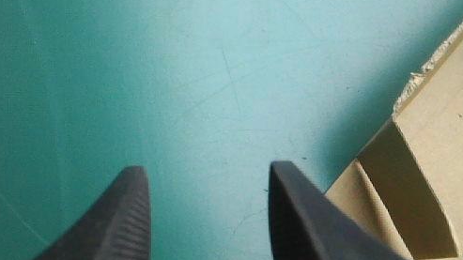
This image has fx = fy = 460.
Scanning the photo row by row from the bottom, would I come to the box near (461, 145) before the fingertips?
no

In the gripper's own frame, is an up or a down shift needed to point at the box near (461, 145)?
down

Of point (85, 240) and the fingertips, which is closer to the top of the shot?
the fingertips

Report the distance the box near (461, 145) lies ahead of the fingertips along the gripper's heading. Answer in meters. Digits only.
0.245

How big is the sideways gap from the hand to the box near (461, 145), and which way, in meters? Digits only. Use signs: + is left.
-0.217

